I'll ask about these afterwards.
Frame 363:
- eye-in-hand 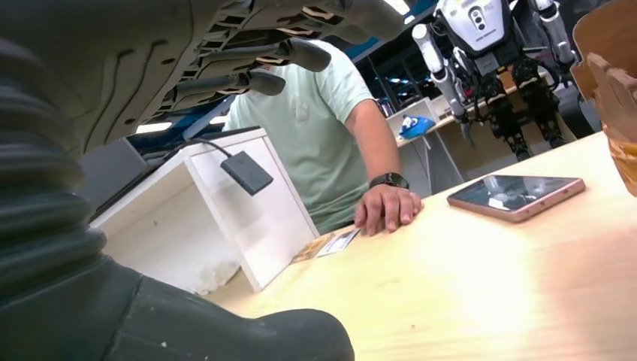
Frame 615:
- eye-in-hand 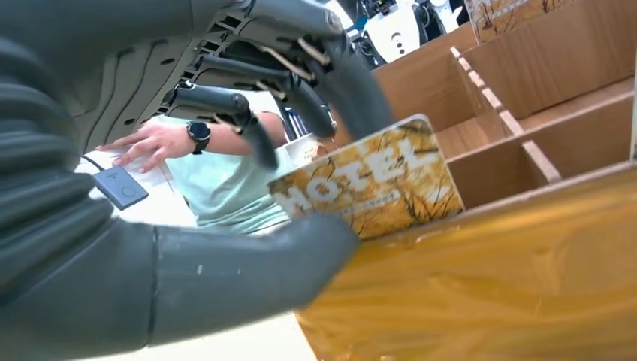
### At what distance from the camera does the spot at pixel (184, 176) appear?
about 98 cm

